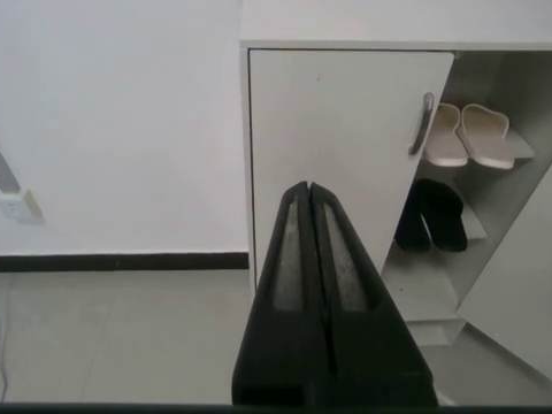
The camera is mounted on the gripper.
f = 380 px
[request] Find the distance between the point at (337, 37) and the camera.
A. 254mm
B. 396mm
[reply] B. 396mm
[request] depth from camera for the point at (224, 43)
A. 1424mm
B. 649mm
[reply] B. 649mm
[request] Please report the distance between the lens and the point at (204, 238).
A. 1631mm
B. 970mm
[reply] B. 970mm
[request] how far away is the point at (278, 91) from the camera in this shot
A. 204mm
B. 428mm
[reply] B. 428mm
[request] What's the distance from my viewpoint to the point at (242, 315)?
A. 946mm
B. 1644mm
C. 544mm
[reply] A. 946mm
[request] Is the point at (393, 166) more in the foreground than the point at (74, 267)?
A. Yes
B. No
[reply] A. Yes
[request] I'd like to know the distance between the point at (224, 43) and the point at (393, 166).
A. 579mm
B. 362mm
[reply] B. 362mm
